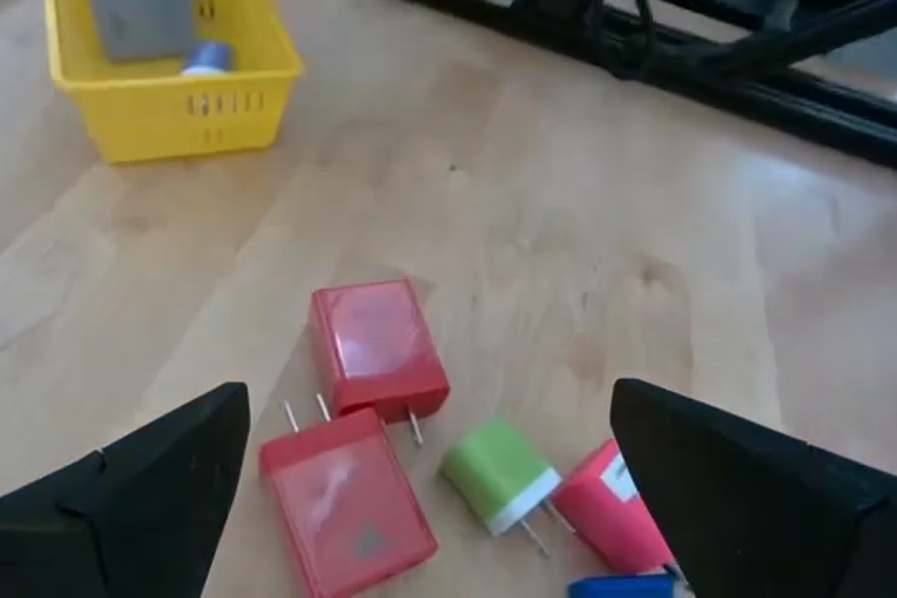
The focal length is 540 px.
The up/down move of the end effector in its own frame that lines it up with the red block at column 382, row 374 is 4 centimeters down.
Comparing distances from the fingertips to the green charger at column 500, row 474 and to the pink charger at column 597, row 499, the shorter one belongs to the green charger.
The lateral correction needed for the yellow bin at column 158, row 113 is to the left.
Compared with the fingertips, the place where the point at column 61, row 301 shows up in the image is higher.
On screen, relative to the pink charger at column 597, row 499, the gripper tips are higher.
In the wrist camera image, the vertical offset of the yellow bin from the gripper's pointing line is 5 centimeters up.
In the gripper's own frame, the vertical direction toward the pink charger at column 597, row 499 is down.
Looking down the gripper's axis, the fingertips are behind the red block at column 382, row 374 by 9 centimeters.
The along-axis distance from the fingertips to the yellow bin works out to 18 centimeters.
